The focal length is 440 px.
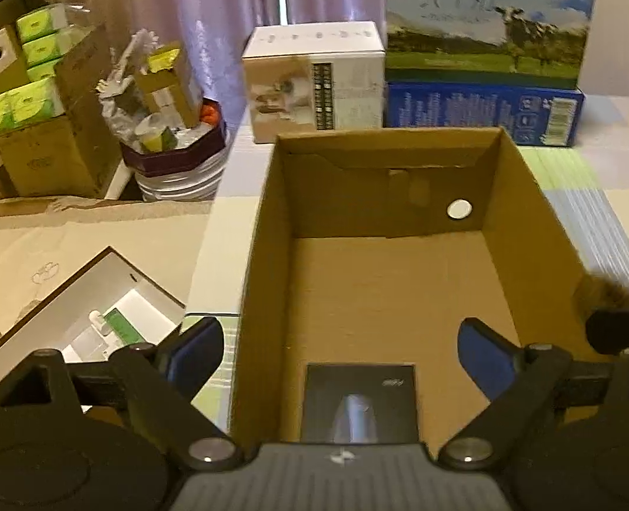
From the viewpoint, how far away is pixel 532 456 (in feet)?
0.184

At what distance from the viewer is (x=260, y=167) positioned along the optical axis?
56.6 centimetres

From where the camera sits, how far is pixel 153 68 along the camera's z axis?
1015mm

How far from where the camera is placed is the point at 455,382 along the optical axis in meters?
0.338

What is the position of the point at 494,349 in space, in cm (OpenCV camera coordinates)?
(4.9, 2.7, 11.3)

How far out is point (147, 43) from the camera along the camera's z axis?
1058 mm

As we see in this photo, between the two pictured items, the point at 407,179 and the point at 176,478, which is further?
the point at 407,179

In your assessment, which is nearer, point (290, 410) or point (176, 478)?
point (176, 478)

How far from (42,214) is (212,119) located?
0.538 m

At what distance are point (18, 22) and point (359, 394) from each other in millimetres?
1411

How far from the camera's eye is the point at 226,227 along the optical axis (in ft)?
1.615

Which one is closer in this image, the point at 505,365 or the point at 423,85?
the point at 505,365

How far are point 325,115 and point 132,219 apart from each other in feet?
1.928

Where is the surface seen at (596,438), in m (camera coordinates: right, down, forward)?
(0.045, 0.031, 0.056)

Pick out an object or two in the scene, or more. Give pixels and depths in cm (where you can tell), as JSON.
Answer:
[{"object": "black product box", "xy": [359, 403], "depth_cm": 28.6}, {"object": "hair tie", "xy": [603, 294]}, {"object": "milk carton case", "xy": [489, 27], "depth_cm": 45.3}, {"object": "open cardboard box", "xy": [259, 269]}, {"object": "open white box", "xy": [82, 321], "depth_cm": 71.9}]

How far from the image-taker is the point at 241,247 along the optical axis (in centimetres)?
47.0

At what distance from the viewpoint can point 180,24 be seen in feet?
4.716

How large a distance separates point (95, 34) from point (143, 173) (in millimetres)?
453
